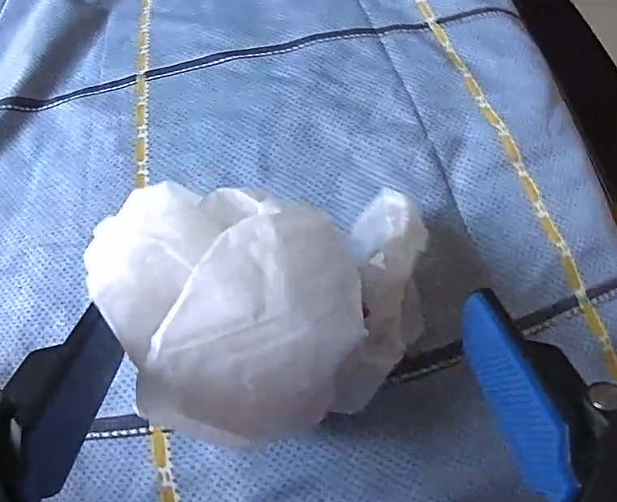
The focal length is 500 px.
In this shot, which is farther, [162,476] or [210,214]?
[162,476]

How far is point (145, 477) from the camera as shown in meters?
0.145

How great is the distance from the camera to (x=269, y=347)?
0.336ft

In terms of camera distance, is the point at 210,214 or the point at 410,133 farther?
the point at 410,133

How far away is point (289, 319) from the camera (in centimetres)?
10.3

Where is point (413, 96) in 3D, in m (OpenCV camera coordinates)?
(0.049, -0.070, 0.220)

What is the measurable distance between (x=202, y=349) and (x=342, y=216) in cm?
10.3

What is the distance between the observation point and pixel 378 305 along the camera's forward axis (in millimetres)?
137

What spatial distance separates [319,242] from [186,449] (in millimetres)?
88

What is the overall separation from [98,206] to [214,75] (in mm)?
86

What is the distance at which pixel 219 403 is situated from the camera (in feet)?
0.347

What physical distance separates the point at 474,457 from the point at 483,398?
0.021 meters

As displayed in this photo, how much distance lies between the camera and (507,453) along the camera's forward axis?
0.147 meters

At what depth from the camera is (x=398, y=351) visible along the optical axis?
13.9 cm

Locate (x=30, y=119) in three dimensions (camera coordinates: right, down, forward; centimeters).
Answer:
(-14.2, -6.2, 22.0)

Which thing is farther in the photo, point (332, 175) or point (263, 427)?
point (332, 175)

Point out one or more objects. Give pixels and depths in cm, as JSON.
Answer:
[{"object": "crumpled white plastic bag", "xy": [241, 313], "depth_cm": 10.0}]

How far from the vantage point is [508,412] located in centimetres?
9.0
